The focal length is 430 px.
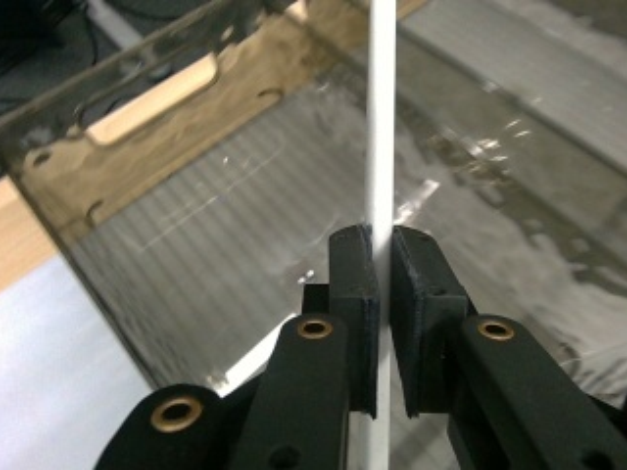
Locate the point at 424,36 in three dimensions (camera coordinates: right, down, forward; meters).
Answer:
(0.084, -0.150, 0.315)

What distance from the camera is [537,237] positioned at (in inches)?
9.32

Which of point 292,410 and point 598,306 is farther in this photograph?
point 598,306

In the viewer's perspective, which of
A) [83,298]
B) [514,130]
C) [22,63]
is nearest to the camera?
[514,130]

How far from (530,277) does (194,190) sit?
0.668ft

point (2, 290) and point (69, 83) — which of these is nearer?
point (69, 83)

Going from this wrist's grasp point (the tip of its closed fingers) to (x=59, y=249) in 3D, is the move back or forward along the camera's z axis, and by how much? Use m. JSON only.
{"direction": "forward", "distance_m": 0.061}

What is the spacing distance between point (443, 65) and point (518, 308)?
0.132 meters

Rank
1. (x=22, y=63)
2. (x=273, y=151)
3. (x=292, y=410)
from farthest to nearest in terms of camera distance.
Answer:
1. (x=22, y=63)
2. (x=273, y=151)
3. (x=292, y=410)

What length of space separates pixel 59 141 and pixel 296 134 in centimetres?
13.3

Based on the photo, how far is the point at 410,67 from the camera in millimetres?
226

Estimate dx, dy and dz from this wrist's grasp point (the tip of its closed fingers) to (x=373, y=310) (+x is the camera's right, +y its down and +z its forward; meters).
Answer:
(-0.006, 0.006, -0.037)

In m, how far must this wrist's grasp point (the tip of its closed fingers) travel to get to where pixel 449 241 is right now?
0.142

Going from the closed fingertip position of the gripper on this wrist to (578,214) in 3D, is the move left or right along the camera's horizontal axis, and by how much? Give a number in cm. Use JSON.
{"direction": "right", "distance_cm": 11.3}

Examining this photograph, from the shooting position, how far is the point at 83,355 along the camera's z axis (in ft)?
0.756

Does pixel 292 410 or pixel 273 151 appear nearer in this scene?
pixel 292 410

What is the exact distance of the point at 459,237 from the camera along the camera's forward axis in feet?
0.791

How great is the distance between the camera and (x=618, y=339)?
0.210 m

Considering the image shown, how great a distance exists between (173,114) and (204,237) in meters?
0.079

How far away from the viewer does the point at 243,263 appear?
0.245 metres

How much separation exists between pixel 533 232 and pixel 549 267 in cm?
2.2

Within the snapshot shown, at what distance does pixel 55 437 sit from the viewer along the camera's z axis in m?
0.215

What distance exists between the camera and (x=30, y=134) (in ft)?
0.720

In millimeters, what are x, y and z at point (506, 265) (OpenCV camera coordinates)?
(108, 17, 232)

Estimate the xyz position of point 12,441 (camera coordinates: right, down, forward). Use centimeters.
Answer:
(-14.6, 10.1, 21.6)

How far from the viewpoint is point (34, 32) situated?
1.292 m

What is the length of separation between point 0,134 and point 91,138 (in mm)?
42
